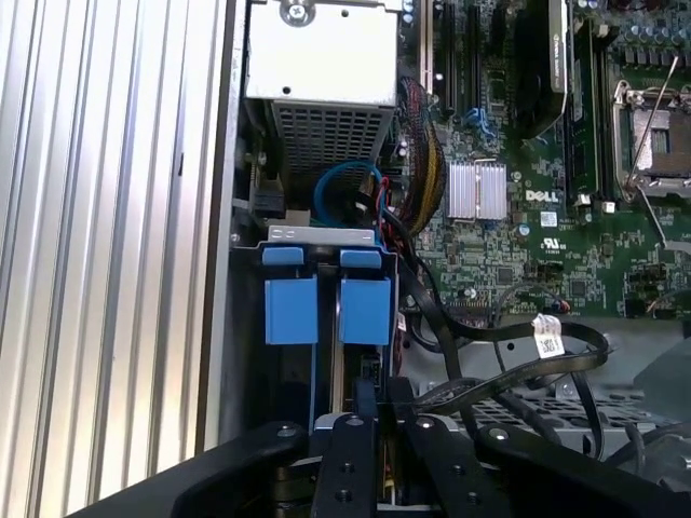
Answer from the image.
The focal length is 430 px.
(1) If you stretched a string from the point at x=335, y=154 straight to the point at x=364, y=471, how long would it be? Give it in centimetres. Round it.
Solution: About 17 centimetres, straight-line.
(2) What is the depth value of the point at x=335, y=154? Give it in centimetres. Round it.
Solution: The point at x=335, y=154 sits about 23 centimetres away.
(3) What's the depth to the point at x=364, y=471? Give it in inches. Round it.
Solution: I'd say 4 inches.
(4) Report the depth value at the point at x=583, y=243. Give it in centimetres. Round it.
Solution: 33 centimetres, roughly.
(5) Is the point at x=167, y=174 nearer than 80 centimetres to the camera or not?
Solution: yes
